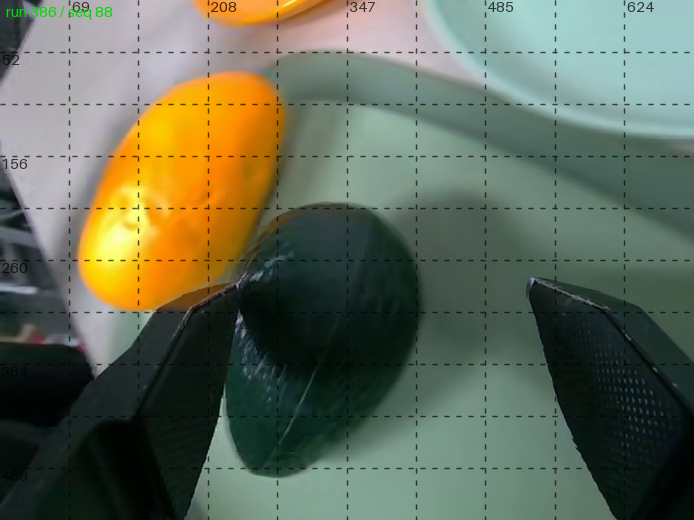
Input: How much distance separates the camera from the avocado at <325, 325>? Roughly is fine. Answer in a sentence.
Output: It's roughly 9 cm from the lens.
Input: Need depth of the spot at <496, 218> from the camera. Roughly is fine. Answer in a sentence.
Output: That's 13 cm.
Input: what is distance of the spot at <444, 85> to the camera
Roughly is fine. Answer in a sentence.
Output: The spot at <444, 85> sits about 15 cm away.
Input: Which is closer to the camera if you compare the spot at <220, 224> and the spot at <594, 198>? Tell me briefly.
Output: The spot at <594, 198>, by the look of it.
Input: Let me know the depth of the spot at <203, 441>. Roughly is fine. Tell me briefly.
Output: Close to 8 cm.
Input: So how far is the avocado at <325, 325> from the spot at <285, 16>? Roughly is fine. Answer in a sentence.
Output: They're about 17 cm apart.
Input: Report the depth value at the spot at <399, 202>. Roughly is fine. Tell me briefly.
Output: Depth: 15 cm.
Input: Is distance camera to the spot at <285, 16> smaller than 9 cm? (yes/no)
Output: No
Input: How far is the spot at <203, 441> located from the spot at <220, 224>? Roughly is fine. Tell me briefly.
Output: About 10 cm.
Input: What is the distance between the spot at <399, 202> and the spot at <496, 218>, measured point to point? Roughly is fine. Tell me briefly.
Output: Close to 3 cm.
